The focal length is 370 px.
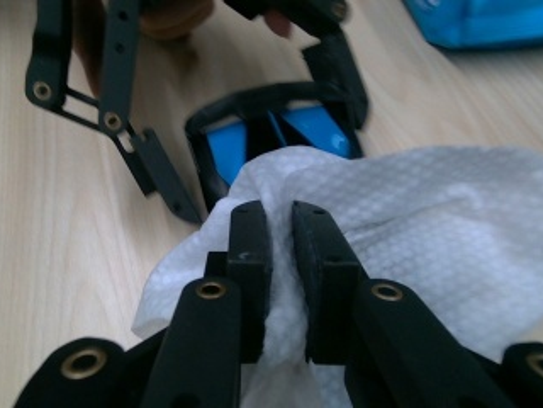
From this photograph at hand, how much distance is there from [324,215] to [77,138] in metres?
0.141

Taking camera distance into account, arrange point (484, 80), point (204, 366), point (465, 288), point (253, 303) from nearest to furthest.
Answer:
point (204, 366)
point (253, 303)
point (465, 288)
point (484, 80)

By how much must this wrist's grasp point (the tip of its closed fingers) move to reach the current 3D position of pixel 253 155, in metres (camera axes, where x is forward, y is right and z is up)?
(0.037, -0.007, 0.026)

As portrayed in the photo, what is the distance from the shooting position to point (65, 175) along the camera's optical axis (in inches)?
6.46

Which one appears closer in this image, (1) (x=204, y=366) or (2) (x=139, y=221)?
(1) (x=204, y=366)

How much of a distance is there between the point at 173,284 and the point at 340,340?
0.143ft

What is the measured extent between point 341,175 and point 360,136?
0.081 meters

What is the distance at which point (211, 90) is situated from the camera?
0.196 meters

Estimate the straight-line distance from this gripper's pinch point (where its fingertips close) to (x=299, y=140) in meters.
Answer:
0.053

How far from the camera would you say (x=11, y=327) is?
0.130 m

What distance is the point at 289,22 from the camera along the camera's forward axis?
0.487 ft

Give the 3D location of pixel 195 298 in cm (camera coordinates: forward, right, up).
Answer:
(6.4, -1.3, -1.7)

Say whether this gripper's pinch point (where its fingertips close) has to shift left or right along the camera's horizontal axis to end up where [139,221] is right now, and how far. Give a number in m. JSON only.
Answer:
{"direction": "left", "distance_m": 0.056}

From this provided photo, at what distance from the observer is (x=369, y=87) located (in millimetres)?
203

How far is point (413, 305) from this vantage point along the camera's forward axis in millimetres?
65

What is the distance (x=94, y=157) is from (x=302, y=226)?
126 millimetres

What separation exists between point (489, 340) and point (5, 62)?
25.9 cm

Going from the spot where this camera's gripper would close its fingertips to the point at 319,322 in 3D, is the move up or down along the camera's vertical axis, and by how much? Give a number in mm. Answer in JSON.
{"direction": "down", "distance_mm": 17}

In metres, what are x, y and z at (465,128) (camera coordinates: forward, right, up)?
(0.193, 0.097, 0.038)

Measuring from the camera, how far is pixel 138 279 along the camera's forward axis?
14.3 cm

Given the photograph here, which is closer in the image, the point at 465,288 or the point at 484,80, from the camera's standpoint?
the point at 465,288

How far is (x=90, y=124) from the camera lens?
0.129 metres

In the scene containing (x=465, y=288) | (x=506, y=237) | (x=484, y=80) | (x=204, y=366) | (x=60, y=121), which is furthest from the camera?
(x=484, y=80)

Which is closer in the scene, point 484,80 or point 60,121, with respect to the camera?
point 60,121

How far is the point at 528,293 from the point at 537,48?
0.178 metres

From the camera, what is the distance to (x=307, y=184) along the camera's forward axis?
0.106 metres

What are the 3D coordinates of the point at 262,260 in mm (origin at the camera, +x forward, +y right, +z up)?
(72, -2, -11)
